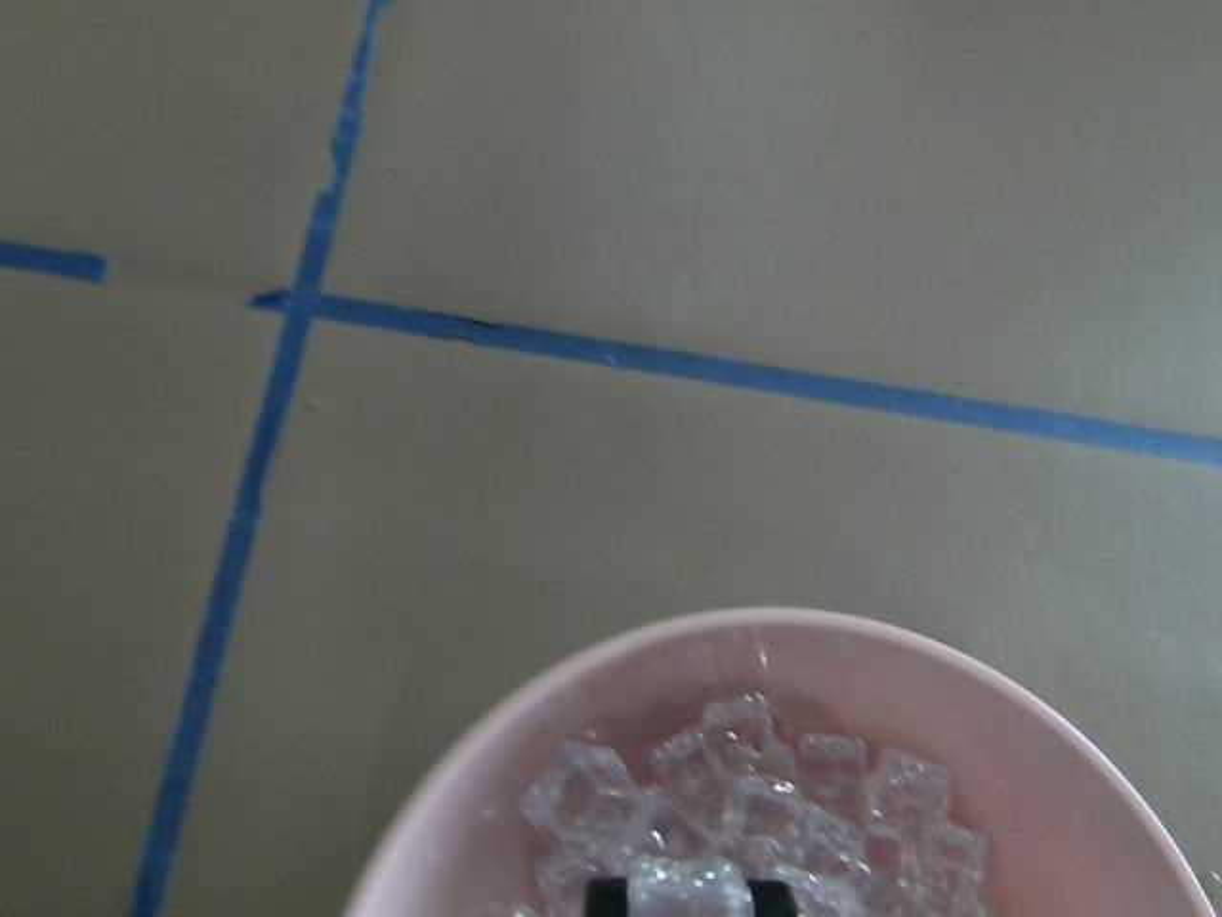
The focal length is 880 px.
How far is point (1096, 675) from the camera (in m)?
0.304
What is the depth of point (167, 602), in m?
0.294
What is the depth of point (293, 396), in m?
0.314
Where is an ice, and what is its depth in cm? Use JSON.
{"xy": [663, 887], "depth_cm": 16.0}
